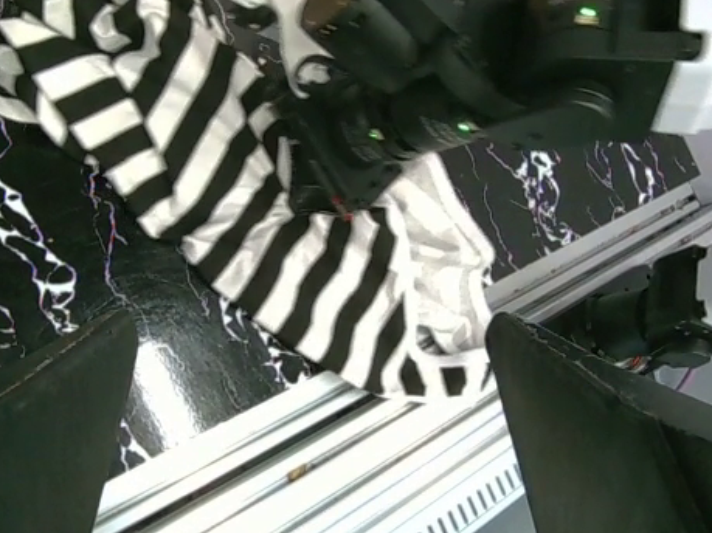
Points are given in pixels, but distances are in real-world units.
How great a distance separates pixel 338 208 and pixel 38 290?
207mm

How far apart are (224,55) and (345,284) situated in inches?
7.76

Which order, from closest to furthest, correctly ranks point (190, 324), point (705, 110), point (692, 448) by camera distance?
point (692, 448) < point (705, 110) < point (190, 324)

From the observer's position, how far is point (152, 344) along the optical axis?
0.42 metres

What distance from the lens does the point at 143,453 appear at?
0.40 metres

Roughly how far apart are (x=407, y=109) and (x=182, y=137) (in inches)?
7.00

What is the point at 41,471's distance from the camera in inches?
3.78

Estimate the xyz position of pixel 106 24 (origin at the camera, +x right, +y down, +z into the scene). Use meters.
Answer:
(-0.167, -0.163, 0.391)

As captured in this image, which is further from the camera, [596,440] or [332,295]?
[332,295]

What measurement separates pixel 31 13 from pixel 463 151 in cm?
38.2

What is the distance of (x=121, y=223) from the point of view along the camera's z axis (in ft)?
1.39

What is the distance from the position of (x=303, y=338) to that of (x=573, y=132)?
0.854ft

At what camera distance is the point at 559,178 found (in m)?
0.64

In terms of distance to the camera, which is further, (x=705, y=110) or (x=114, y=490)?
(x=114, y=490)

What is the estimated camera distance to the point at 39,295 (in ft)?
1.28

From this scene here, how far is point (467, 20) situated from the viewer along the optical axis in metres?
0.27

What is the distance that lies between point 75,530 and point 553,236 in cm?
57.2

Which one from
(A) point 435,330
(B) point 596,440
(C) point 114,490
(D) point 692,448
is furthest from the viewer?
(A) point 435,330

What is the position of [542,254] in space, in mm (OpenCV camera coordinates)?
(183, -12, 606)

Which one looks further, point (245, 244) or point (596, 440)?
point (245, 244)

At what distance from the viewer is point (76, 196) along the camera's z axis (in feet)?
1.36

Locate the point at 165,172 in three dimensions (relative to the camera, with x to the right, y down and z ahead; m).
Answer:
(-0.132, -0.065, 0.412)

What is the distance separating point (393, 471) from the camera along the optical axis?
0.48 metres
